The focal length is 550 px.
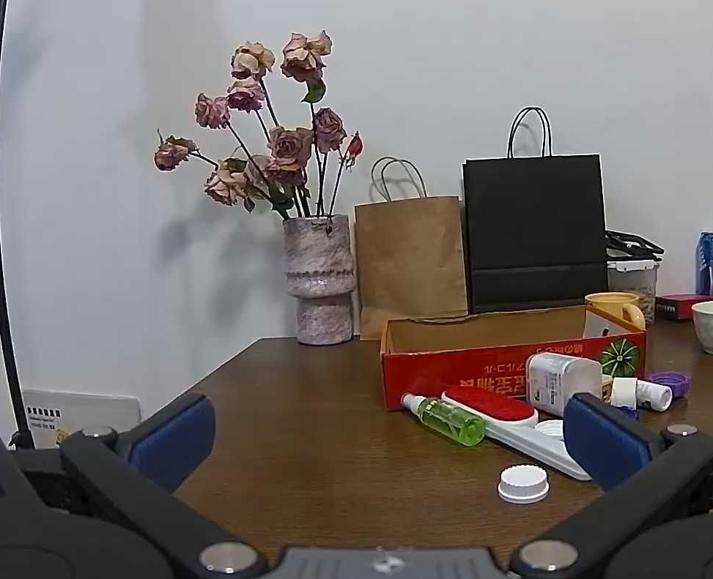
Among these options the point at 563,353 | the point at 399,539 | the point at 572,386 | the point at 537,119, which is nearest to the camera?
the point at 399,539

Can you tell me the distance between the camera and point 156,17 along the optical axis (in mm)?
1120

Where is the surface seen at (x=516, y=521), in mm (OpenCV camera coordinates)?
(117, 175, 371)

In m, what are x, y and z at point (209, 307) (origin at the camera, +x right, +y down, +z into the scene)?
(-0.326, 0.040, 1.185)

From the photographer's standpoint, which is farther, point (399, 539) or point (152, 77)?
point (152, 77)

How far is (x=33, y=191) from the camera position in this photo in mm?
1226

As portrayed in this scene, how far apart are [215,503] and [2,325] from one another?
72.7 centimetres

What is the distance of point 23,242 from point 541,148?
127.7cm

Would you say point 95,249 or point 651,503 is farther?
point 95,249

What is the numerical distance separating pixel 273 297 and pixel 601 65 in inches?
33.44

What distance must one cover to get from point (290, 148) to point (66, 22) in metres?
0.837

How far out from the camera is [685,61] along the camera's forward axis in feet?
3.109

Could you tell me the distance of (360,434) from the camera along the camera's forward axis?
0.582m

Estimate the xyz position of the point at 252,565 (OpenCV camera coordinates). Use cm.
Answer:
(-1.3, 3.4, 6.0)

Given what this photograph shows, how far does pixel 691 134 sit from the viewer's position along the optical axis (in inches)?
38.14

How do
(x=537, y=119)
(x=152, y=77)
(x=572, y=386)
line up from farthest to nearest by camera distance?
(x=152, y=77) → (x=537, y=119) → (x=572, y=386)

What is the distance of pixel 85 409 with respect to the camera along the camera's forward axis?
1.267 m

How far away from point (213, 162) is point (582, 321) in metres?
0.801

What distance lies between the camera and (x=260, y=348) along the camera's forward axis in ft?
3.393

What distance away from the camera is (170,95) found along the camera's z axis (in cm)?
113.7

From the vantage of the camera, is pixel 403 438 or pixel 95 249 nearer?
pixel 403 438

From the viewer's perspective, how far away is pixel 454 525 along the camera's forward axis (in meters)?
0.377

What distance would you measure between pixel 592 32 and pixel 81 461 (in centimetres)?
118.5
